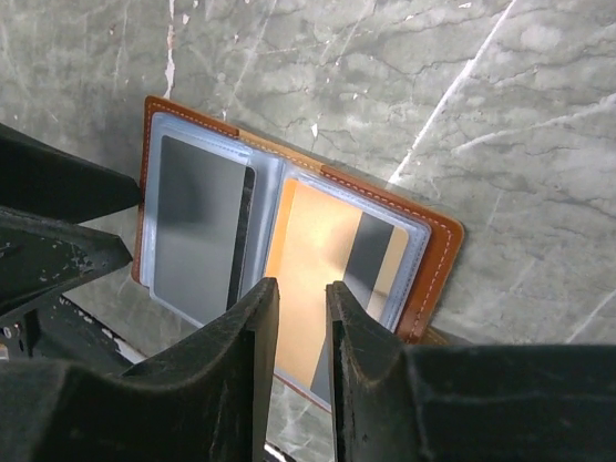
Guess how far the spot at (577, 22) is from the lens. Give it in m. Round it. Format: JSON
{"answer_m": 0.12}
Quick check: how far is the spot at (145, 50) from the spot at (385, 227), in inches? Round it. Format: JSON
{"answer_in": 6}
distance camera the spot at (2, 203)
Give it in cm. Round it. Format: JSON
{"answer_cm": 21}
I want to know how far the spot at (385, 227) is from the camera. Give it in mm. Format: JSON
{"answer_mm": 153}
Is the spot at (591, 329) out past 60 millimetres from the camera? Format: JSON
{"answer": true}
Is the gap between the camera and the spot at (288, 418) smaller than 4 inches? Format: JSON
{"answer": false}
